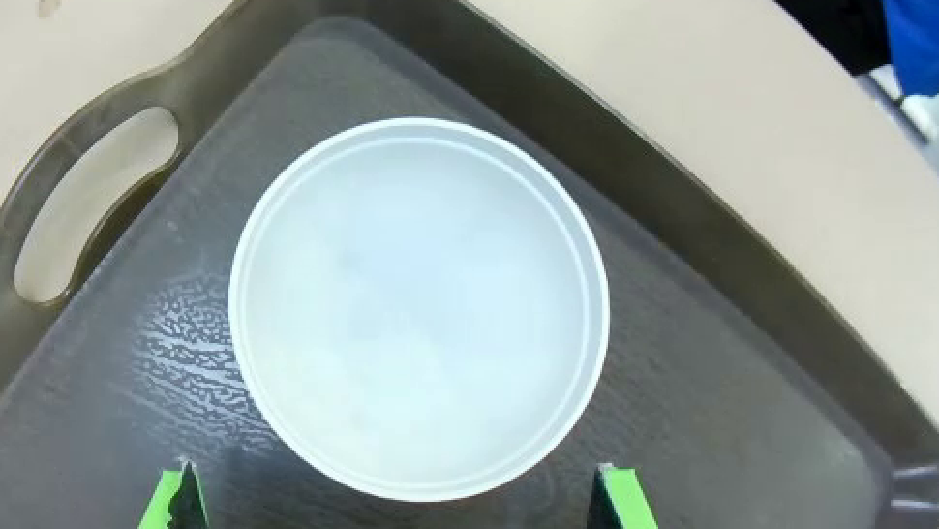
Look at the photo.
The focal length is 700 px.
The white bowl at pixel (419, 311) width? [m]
Best guess: 0.113 meters.

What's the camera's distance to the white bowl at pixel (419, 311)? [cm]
About 24.6 centimeters from the camera.

